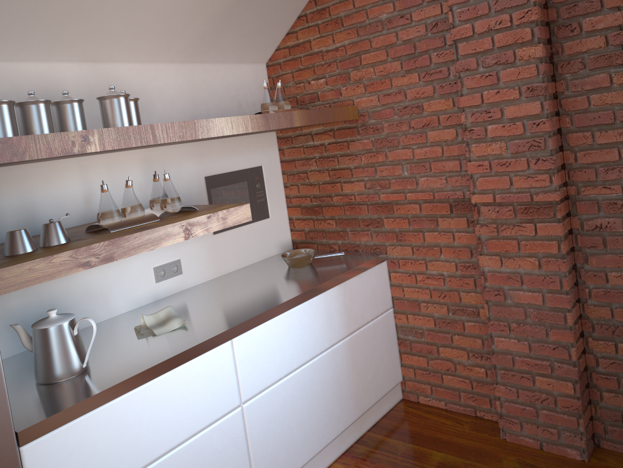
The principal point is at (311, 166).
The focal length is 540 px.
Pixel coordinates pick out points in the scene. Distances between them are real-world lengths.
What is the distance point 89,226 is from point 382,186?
155 centimetres

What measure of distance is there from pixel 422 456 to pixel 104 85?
2.33m

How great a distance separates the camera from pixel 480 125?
2.45 meters

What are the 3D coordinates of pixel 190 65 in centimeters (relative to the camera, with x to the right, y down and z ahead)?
(-67, -56, 297)

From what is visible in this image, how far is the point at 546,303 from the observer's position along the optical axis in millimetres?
2375

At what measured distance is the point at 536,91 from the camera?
2.27m

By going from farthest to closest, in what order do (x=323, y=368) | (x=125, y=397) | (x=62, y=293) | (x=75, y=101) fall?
(x=323, y=368) → (x=62, y=293) → (x=75, y=101) → (x=125, y=397)

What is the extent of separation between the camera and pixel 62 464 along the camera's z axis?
162 centimetres

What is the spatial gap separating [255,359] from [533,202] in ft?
4.51

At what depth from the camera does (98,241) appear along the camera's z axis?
6.06ft

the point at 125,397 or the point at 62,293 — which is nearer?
the point at 125,397

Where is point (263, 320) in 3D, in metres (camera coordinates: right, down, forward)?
(-0.20, 0.66, 2.29)

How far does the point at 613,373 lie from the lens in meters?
2.36

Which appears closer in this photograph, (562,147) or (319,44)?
(562,147)

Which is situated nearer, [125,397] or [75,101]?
[125,397]

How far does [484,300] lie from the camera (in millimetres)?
2560

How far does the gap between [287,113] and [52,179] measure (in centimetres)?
109

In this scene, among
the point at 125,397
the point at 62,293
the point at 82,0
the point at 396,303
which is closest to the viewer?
the point at 125,397

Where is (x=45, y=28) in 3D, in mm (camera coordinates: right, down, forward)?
(-1104, -574, 2225)

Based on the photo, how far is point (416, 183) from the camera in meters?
2.85

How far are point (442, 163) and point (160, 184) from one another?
1.39m

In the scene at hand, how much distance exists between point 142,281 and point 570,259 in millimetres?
2002

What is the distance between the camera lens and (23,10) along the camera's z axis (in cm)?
210
